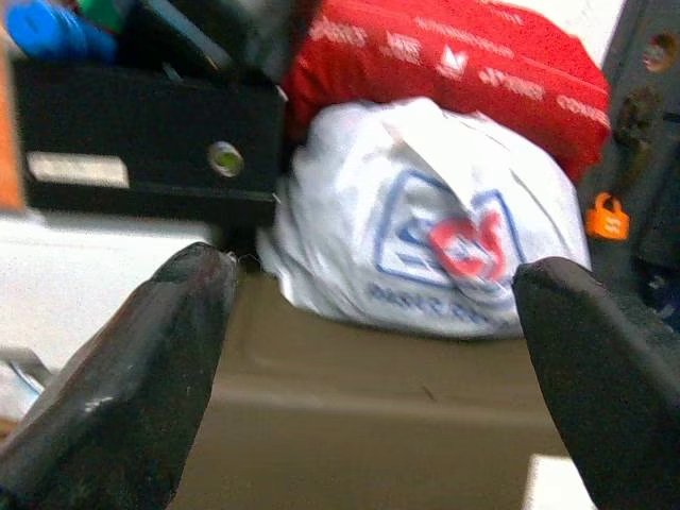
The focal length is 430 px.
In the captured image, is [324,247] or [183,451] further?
[324,247]

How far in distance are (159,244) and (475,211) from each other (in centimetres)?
30.0

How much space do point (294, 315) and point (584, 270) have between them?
1.133 ft

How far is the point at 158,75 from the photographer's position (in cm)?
35.0

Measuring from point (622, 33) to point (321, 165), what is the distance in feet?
2.356

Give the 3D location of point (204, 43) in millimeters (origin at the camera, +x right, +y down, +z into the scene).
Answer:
(-102, -155, 323)

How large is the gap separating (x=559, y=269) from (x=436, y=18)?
0.503m

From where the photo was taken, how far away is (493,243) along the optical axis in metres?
0.391

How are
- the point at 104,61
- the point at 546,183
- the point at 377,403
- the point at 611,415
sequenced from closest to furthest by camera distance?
the point at 611,415 < the point at 377,403 < the point at 104,61 < the point at 546,183

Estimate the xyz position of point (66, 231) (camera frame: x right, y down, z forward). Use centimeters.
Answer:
(-25.5, -1.8, 39.9)

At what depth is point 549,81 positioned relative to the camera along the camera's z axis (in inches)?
21.49

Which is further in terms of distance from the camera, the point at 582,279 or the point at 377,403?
the point at 377,403

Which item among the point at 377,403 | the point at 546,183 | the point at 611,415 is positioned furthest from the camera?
the point at 546,183

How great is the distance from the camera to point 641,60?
805mm

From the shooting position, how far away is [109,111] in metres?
0.351

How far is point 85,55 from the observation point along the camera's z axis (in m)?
0.349

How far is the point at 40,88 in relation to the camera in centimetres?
33.6

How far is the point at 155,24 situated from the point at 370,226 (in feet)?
0.762

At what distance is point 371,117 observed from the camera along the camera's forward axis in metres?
0.436

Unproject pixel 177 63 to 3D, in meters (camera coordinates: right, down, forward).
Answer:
(-0.129, -0.148, 0.341)

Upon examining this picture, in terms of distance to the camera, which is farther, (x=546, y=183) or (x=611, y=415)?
(x=546, y=183)

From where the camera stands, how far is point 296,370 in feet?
1.044

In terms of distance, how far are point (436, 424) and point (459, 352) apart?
3.75 inches
